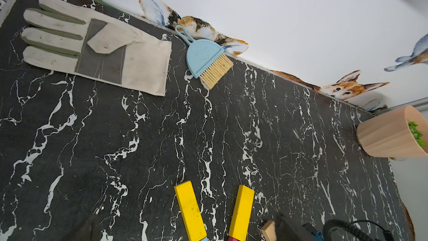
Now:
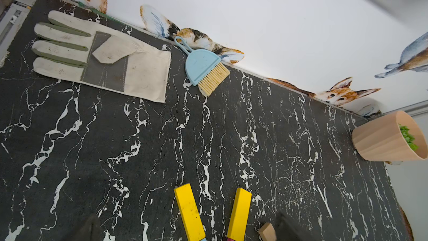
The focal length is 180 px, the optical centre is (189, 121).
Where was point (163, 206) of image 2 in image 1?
[163, 205]
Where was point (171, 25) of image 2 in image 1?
[172, 13]
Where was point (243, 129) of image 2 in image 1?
[246, 124]
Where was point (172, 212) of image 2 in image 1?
[172, 210]
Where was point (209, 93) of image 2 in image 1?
[212, 86]
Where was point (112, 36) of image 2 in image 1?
[108, 24]
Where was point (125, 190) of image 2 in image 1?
[124, 187]
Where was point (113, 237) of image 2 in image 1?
[110, 237]
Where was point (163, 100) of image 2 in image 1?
[163, 94]
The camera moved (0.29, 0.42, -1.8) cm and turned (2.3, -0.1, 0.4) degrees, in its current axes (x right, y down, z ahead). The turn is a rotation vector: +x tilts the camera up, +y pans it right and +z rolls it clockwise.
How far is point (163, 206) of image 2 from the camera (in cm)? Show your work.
Match in image 1: (163, 205)
Lens distortion: small, but non-square pixels can throw off triangulation
Estimated depth ≈ 31.8 cm
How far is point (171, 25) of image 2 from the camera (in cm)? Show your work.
Match in image 1: (172, 13)
Lens distortion: small, but non-square pixels can throw off triangulation
Estimated depth ≈ 44.1 cm
